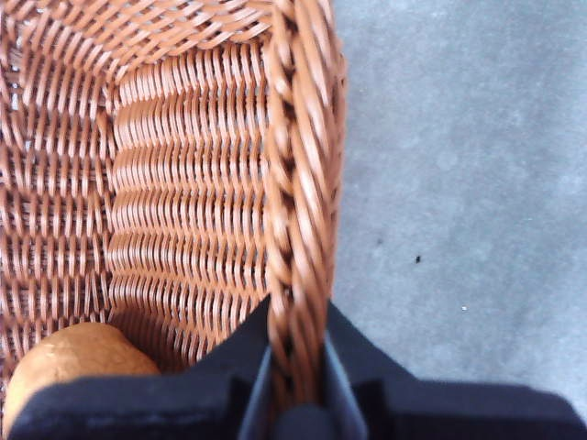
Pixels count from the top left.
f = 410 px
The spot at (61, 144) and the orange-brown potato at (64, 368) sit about 11 centimeters from each other.
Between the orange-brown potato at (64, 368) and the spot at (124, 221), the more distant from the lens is the spot at (124, 221).
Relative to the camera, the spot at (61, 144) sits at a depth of 21 centimeters.
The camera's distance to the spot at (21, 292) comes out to 20 centimeters.
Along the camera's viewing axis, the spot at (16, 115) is 20 centimeters out.
